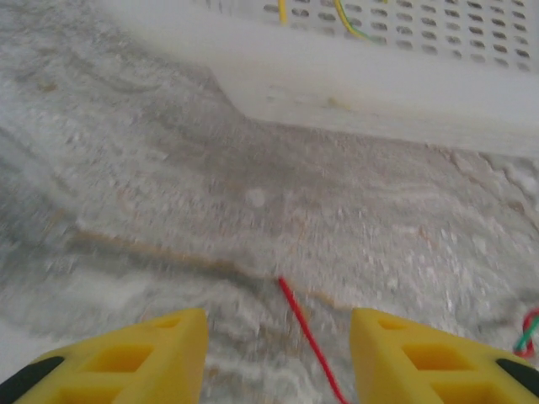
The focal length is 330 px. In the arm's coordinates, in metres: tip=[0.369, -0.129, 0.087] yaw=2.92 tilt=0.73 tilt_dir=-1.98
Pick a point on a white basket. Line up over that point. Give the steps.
White basket: pixel (470, 52)
Going straight down, the gripper lands at: (256, 312)
Offset right in the picture ~ 0.127 m
Offset up in the picture ~ 0.149 m
Picture right, in the arm's axes = (cos(yaw), sin(yaw)) = (cos(2.92), sin(2.92)) = (-0.976, 0.220)
Picture up, in the arm's axes = (-sin(yaw), cos(yaw)) = (-0.220, -0.976)
Move = offset right * picture right + offset up * picture up = 0.127 * (-0.976, 0.220) + 0.149 * (-0.220, -0.976) = (-0.157, -0.117) m
New position = tip + move = (0.369, -0.129) + (-0.157, -0.117) = (0.212, -0.246) m
Length of the move = sqrt((-0.157)**2 + (-0.117)**2) = 0.196 m
Lined up to begin with (within 0.02 m)? 0.196 >= 0.02, so no
